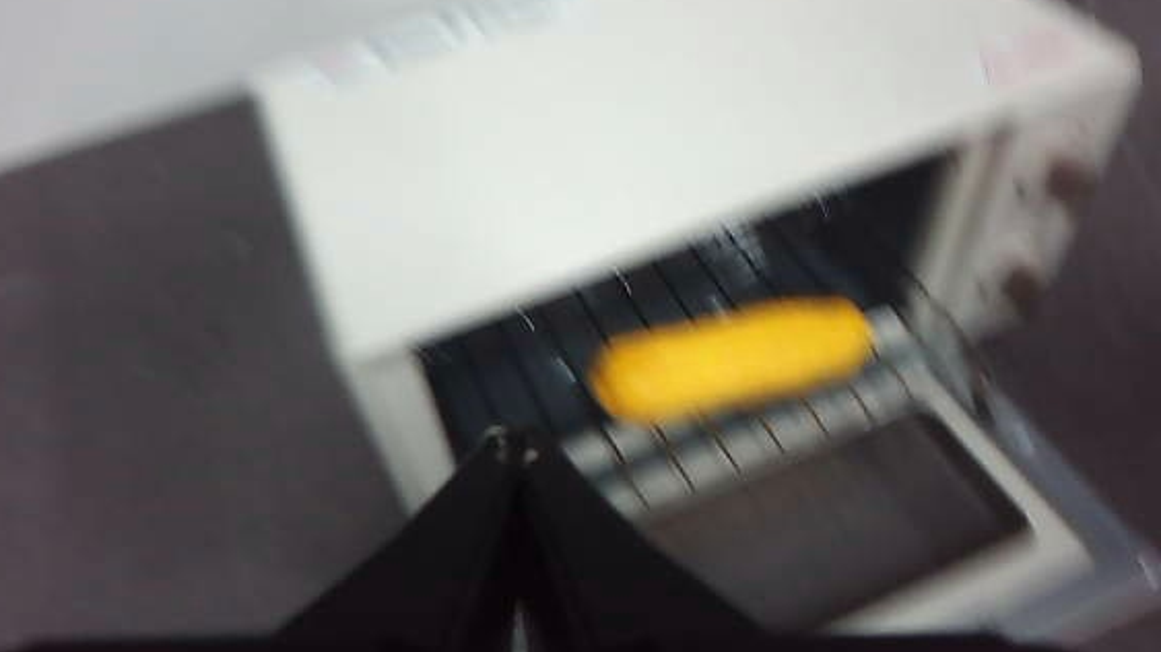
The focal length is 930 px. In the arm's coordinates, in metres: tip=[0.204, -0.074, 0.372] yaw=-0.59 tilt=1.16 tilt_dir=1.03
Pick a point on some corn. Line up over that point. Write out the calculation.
Corn: at (731, 357)
Spot straight below the gripper: below the image
Gap right in the image ≈ 0.071 m
Gap up in the image ≈ 0.226 m
Image right, in the arm's axes = (cos(yaw), sin(yaw)) = (cos(-0.59), sin(-0.59)) = (0.831, -0.556)
Image up, in the arm's axes = (-sin(yaw), cos(yaw)) = (0.556, 0.831)
Move = gap right × image right + gap up × image up = 0.071 × (0.831, -0.556) + 0.226 × (0.556, 0.831) = (0.185, 0.148) m
Target = tip + move = (0.204, -0.074) + (0.185, 0.148) = (0.389, 0.074) m
Distance to move = √(0.185² + 0.148²) = 0.237 m
Lined up to begin with (within 0.02 m)? 0.237 ≥ 0.02, so no
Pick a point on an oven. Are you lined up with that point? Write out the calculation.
Oven: at (667, 122)
Spot straight below the gripper: below the image
Gap right in the image ≈ 0.048 m
Gap up in the image ≈ 0.264 m
Image right, in the arm's axes = (cos(yaw), sin(yaw)) = (cos(-0.59), sin(-0.59)) = (0.831, -0.556)
Image up, in the arm's axes = (-sin(yaw), cos(yaw)) = (0.556, 0.831)
Move = gap right × image right + gap up × image up = 0.048 × (0.831, -0.556) + 0.264 × (0.556, 0.831) = (0.187, 0.193) m
Target = tip + move = (0.204, -0.074) + (0.187, 0.193) = (0.391, 0.119) m
Distance to move = √(0.187² + 0.193²) = 0.269 m
Lined up (within 0.02 m)? 0.269 ≥ 0.02, so no
